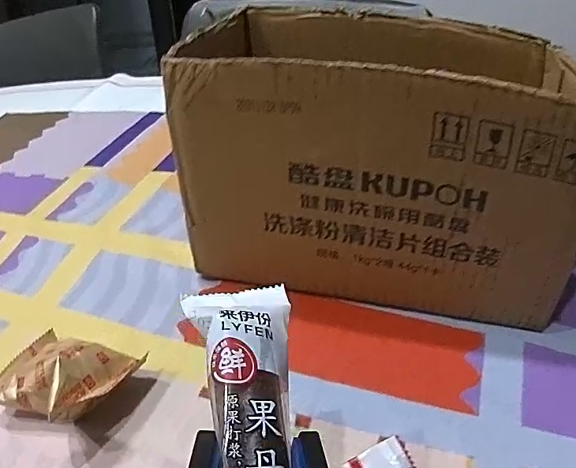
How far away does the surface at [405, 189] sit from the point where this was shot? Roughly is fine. About 25cm
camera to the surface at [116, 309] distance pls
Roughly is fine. About 31cm
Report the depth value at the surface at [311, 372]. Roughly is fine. About 27cm
